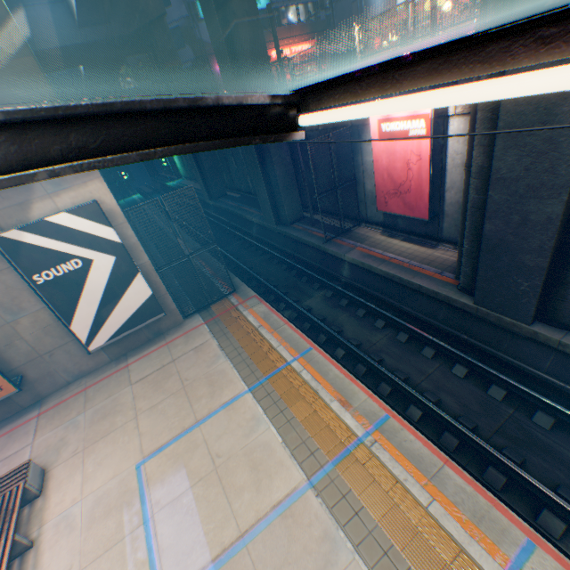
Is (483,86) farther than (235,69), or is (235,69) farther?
(235,69)

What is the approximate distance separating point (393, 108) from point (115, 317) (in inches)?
413

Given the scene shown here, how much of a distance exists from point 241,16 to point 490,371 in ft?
56.3

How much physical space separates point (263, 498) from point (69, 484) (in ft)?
17.0

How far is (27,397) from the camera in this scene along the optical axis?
9906mm

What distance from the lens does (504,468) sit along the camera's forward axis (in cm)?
620

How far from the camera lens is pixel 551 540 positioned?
532 centimetres

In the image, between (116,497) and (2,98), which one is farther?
(2,98)

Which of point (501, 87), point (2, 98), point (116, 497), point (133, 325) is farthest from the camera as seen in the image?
point (133, 325)

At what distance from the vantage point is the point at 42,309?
9.23 metres

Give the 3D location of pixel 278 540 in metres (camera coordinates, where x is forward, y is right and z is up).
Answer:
(5.28, -0.12, -4.73)

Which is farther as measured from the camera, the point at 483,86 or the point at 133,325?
the point at 133,325

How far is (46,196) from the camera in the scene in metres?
8.30

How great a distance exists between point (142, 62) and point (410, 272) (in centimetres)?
4131

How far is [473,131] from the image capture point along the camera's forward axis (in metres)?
7.49

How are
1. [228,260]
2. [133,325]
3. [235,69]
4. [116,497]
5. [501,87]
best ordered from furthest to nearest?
[228,260] → [235,69] → [133,325] → [116,497] → [501,87]

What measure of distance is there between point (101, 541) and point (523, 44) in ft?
30.5

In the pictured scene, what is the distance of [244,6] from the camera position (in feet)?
42.0

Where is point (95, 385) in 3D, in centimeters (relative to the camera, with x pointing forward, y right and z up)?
(1008, -669, -354)

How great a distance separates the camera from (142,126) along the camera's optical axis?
70.8 inches

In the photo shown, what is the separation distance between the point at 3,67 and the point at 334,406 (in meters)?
11.8

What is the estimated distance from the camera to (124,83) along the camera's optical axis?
62.3m

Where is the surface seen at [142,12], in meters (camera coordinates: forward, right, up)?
(20.61, -10.27, 19.74)
